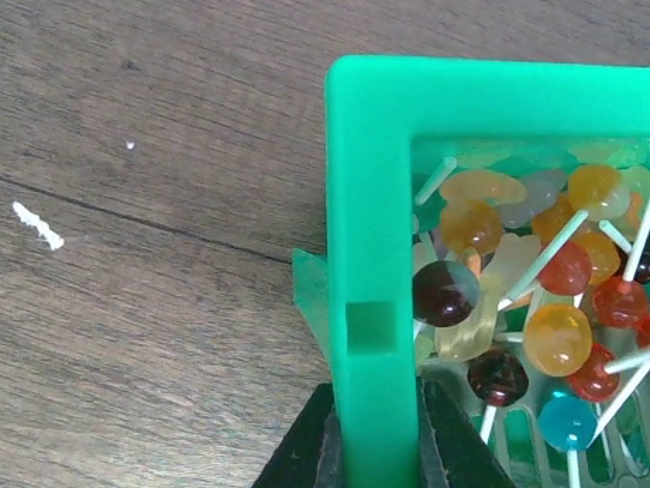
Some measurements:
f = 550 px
Along the optical axis, the spot at pixel <306, 78> is offset behind the green bin near <374, 223> by 8 cm.
Of the candies near <566, 268> and the spot at pixel <272, 244>, the one sitting further away is the spot at pixel <272, 244>.
Along the camera's viewing axis, the spot at pixel <223, 174> is 15 cm out.
The green bin near <374, 223> lies at a distance from the candies near <566, 268> of about 8 cm.
The estimated depth of the spot at pixel <182, 148> from the camera is 14 cm.
